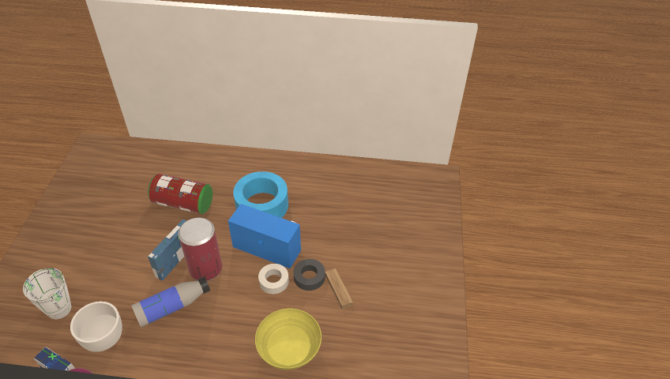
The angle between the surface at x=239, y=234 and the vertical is 0°.
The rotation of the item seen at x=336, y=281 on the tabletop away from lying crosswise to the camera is 67°.
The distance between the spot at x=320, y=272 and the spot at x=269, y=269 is 0.10 meters.
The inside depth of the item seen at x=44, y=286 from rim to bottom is 0.08 meters.
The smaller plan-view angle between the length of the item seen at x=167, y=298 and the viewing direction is 58°.
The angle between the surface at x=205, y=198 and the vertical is 2°.
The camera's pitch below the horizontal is 47°.
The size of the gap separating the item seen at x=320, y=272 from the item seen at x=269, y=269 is 0.01 meters.
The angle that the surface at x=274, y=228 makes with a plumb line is 90°.
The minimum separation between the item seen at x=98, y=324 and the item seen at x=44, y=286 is 0.03 meters.
